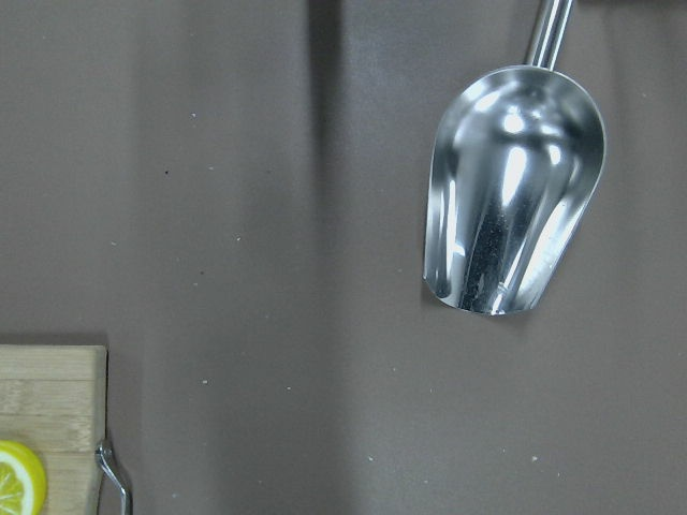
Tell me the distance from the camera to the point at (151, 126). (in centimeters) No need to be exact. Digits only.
34
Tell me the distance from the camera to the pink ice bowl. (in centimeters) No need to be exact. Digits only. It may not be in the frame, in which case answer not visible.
not visible
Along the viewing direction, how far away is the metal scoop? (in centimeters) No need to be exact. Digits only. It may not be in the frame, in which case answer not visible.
30
